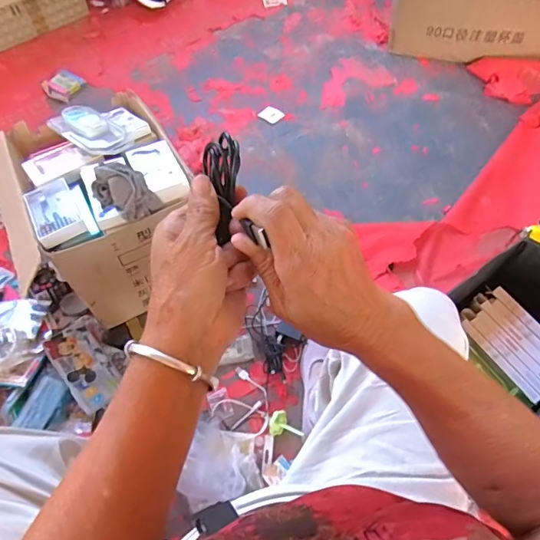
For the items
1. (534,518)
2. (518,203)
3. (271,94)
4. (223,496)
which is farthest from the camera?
(271,94)

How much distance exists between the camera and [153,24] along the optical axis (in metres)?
1.567

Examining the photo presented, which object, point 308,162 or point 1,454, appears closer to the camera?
point 1,454

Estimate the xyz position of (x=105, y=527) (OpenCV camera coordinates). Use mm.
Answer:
(-86, 135, 236)

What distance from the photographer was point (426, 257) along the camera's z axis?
1.055 meters

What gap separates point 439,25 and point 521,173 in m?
0.522

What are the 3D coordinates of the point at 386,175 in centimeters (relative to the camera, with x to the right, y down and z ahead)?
(30.8, -25.0, 118.8)

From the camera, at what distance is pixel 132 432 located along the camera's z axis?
24.6 centimetres

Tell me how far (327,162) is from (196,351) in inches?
40.86

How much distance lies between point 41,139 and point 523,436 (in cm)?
104.3

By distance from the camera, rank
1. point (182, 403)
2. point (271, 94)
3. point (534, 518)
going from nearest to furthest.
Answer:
point (182, 403) < point (534, 518) < point (271, 94)

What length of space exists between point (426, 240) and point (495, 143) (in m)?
0.392

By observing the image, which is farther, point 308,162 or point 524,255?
point 308,162

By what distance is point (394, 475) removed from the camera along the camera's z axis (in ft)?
1.472

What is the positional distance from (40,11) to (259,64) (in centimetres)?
76.9

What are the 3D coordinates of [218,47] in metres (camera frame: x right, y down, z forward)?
(-0.168, -0.732, 1.485)

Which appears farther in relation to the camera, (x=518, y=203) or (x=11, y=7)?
(x=11, y=7)

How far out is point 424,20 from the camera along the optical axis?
4.336ft

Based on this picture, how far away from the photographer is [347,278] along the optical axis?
26.5cm

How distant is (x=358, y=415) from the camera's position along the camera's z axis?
496mm

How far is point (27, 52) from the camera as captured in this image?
151.2 centimetres

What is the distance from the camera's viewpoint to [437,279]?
1.049 meters

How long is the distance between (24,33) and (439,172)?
55.52 inches
